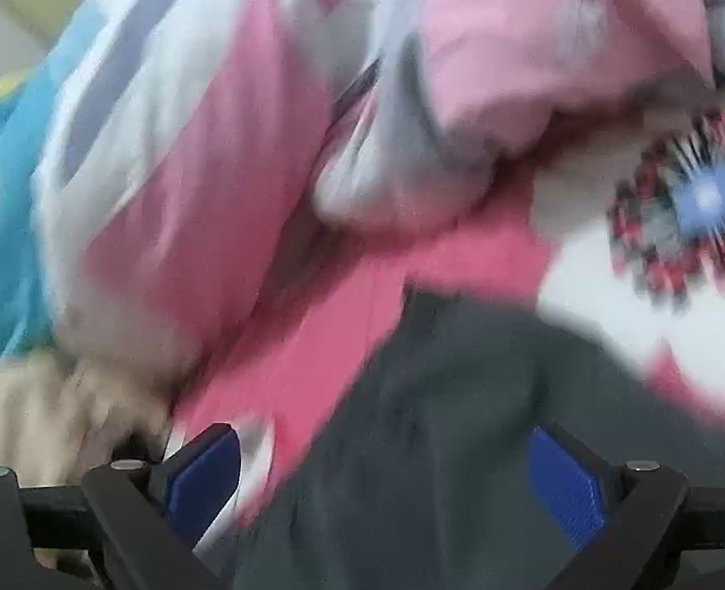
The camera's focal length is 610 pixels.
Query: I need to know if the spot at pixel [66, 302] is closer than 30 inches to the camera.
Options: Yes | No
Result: Yes
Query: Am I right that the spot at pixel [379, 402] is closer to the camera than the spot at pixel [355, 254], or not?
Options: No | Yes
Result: Yes
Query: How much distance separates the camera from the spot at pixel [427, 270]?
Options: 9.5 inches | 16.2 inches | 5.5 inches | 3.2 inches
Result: 16.2 inches
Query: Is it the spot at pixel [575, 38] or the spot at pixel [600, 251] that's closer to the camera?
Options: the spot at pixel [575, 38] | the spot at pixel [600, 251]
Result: the spot at pixel [575, 38]
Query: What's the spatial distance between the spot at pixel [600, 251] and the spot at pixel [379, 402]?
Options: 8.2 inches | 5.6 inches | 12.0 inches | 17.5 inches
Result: 5.6 inches
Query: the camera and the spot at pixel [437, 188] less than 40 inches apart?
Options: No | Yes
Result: Yes
